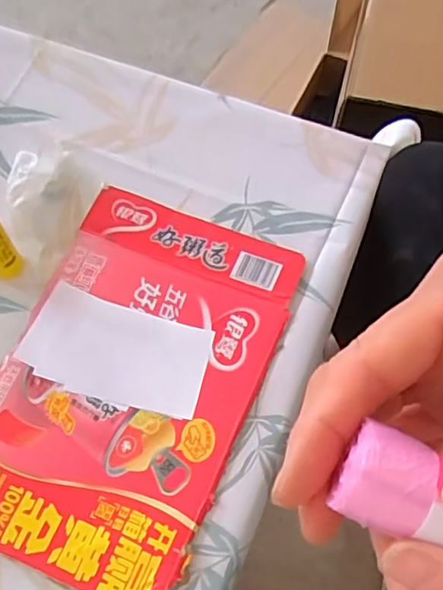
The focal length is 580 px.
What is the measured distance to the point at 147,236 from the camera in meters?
0.525

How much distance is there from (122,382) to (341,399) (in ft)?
1.075

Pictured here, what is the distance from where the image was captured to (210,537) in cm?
41.2

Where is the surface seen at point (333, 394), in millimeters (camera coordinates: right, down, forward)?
(31, 28, 161)

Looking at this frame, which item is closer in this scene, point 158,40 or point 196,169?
point 196,169

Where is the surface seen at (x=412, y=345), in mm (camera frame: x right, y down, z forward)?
(52, 14, 162)

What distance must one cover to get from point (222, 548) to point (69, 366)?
19.0 centimetres

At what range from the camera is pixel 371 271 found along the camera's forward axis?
560 mm

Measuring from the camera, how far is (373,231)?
560 millimetres

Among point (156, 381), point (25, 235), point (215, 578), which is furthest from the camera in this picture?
point (25, 235)

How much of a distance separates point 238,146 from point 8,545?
1.309 feet

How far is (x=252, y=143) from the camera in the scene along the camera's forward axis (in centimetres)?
57.3

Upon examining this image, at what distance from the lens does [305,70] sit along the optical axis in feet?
3.831

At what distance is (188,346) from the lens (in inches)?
18.85

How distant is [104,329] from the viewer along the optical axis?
0.486m

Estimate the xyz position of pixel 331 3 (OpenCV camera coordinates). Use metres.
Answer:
(0.207, -0.545, 1.234)

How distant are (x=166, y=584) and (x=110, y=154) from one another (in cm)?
38.2

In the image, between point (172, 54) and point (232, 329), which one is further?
point (172, 54)

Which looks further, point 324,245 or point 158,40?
point 158,40

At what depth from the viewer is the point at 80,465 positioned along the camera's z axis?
1.418ft

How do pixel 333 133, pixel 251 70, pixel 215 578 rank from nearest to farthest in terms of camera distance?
pixel 215 578 < pixel 333 133 < pixel 251 70

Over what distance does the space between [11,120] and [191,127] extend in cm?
17.3

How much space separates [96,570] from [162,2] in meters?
1.151
